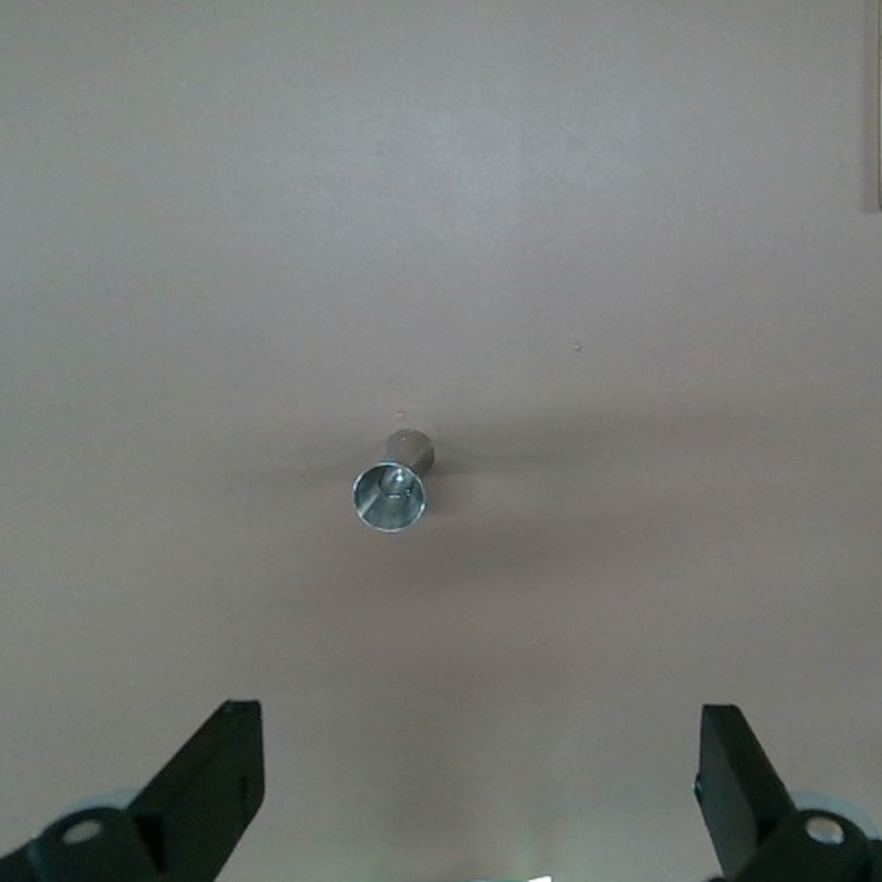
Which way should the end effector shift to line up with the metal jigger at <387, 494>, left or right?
Left
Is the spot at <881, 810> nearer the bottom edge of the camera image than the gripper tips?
Yes
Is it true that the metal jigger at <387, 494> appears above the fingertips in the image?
Yes
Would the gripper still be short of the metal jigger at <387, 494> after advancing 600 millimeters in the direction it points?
No
